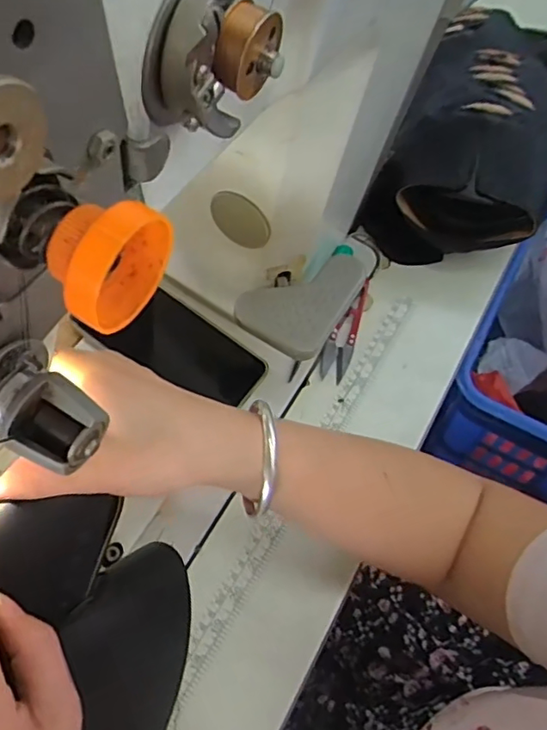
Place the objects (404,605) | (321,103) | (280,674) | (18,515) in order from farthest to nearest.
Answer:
(404,605) > (280,674) > (321,103) > (18,515)

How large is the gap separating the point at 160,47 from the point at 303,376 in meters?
0.381

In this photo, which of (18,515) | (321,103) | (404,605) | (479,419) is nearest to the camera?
(18,515)

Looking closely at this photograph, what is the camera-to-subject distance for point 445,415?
2.324ft

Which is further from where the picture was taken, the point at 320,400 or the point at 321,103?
the point at 320,400

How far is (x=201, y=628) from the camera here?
1.311ft

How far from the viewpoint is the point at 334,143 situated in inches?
12.94

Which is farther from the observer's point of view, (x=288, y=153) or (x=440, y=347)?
(x=440, y=347)

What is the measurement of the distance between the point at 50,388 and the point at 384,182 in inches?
18.63

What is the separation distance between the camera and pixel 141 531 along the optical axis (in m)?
0.424

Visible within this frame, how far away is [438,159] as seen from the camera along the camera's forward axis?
0.524 metres

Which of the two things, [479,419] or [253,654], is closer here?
[253,654]

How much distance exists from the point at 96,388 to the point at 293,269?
8.92 inches

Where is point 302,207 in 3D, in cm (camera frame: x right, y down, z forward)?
(1.9, -10.4, 37.3)

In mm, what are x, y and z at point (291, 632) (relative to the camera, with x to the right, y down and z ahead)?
(12, 188, 399)

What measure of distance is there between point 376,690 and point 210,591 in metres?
0.246

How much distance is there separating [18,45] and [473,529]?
35.4 cm

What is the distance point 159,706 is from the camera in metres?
0.320

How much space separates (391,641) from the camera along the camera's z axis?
1.781 feet

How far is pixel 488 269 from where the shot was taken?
56.0cm

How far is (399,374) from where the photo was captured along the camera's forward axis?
1.664 feet

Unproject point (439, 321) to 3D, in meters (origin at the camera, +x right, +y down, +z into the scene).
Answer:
(0.156, -0.041, 0.530)

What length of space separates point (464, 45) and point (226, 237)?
0.364 m
